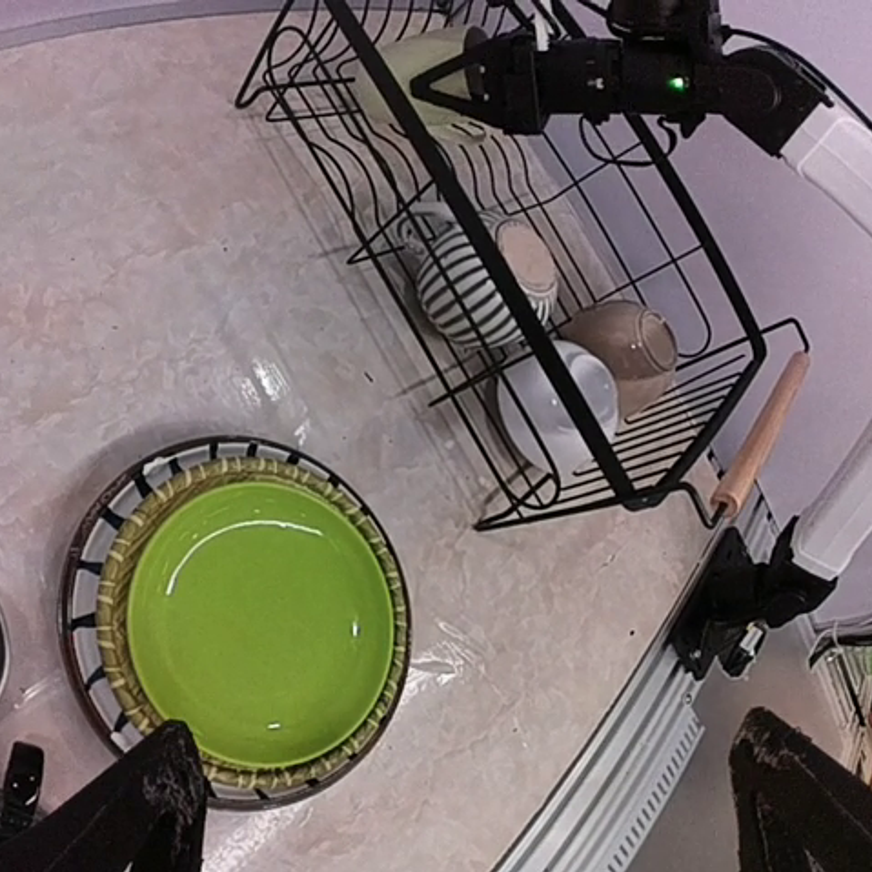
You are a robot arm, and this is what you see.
The distance from the gripper fingertips to the lime-green plate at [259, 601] is what (cm)?
25.7 centimetres.
